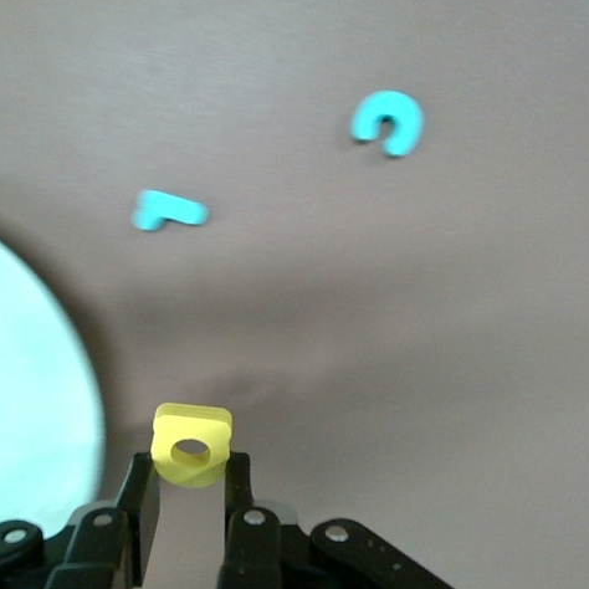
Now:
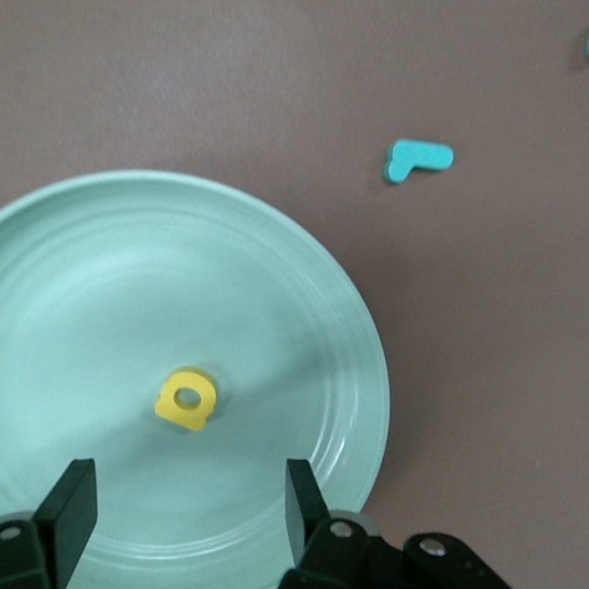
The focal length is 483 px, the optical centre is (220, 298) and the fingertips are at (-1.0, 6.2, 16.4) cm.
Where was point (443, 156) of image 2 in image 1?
[193, 212]
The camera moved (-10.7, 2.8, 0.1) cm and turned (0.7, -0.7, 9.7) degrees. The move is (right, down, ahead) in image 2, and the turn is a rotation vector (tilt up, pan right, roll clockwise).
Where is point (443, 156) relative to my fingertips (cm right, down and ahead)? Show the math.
In image 1: (193, 212)
Lens distortion: small
Corrected for the turn = (193, 212) rotated by (-0.7, 0.7, -9.7) degrees = (185, 223)
Disparity in x = 185 − 443 = -258 px
Pixels from centre = 185 − 220 = -35 px
Depth = (focal length × move right − pixels from centre × move ahead) / disparity = (483 × (-10.7) − (-35) × 0.1) / (-258) = (-5168.1 − (-3.5)) / (-258) = -5164.6 / (-258) = 20.0 cm
Right of the camera ≈ 9.4 cm
Down from the camera ≈ -5.9 cm
From the fingertips = (right, down, depth) − fingertips = (9.4, -5.9, 20.0) − (-1.0, 6.2, 16.4) = (10.4, -12.1, 3.6) cm
Would closing now pinch that exact spot? no
